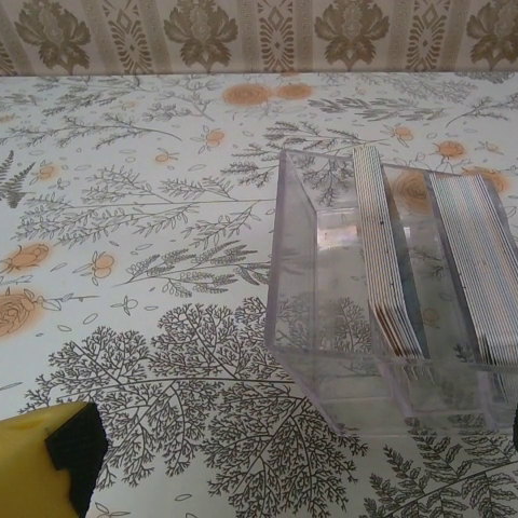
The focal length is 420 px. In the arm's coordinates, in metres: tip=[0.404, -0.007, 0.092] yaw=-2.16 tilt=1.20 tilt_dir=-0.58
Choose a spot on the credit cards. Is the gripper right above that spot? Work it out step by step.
Credit cards: at (389, 254)
Where the gripper would land: (314, 509)
Offset right in the image ≈ 0.027 m
Offset up in the image ≈ 0.059 m
Image right, in the arm's axes = (cos(yaw), sin(yaw)) = (cos(-2.16), sin(-2.16)) = (-0.556, -0.831)
Image up, in the arm's axes = (-sin(yaw), cos(yaw)) = (0.831, -0.556)
Move = offset right × image right + offset up × image up = 0.027 × (-0.556, -0.831) + 0.059 × (0.831, -0.556) = (0.034, -0.055) m
Target = tip + move = (0.404, -0.007) + (0.034, -0.055) = (0.438, -0.062) m
Distance to move = √(0.034² + (-0.055)²) = 0.065 m
Lined up (within 0.02 m)? 0.065 ≥ 0.02, so no
